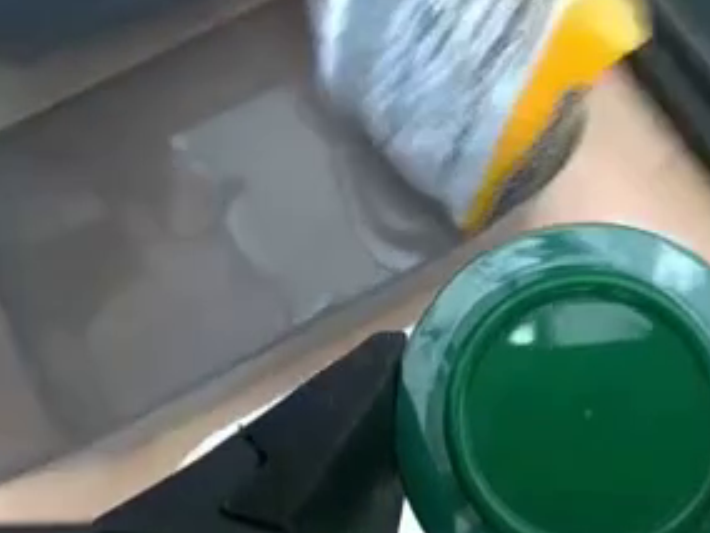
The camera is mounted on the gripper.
> What's the depth of the point at x=38, y=336 in this frame, in cm? Number only.
29
> the point at x=568, y=61 vs the point at x=426, y=356, which is further away
point at x=568, y=61
> Please estimate how far the point at x=38, y=336 lies from the point at x=568, y=61. [cm] Number only.
21
> Figure out whether the point at x=38, y=186 or the point at x=558, y=71 is nearer the camera.
point at x=558, y=71
> does the camera sit more than 3.9 centimetres from the point at x=316, y=479
True or false?
true
> How far does the point at x=496, y=73 lie from the point of view of this shot, in cm? Number only.
17
> From the point at x=558, y=71, how far is the point at x=496, y=73, in cm? Number only.
2
